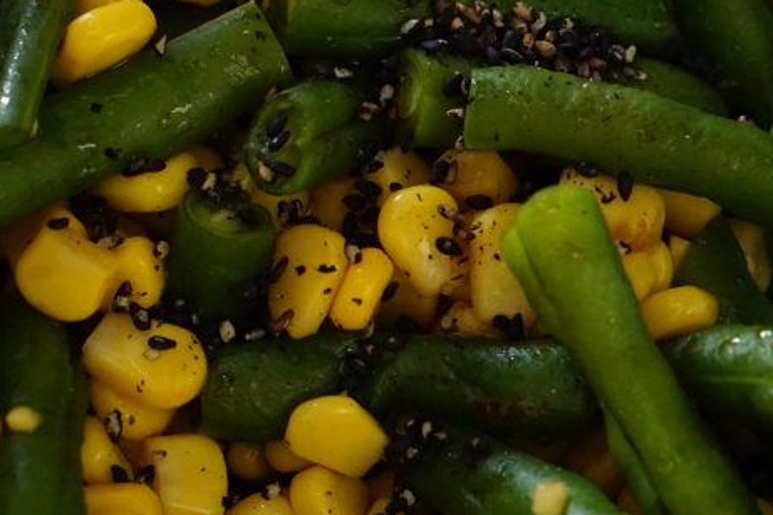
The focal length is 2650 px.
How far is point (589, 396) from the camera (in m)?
0.244
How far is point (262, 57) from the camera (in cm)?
25.1
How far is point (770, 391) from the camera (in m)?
0.235
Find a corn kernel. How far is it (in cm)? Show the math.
Position in the image: (156, 183)
Edges: (104, 202), (220, 161)
Size in pixels = √((220 - 104)² + (202 - 161)²) = 123 px
True size ≈ 1.1 cm
Distance from the camera = focal length × true size / size in pixels = 2650 × 1.1 / 123 = 23.7 cm
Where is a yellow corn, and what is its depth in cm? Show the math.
Position in the image: (146, 359)
Edges: (86, 341), (203, 379)
Size in pixels = √((203 - 86)² + (379 - 341)²) = 123 px
True size ≈ 1.1 cm
Distance from the camera = focal length × true size / size in pixels = 2650 × 1.1 / 123 = 23.7 cm
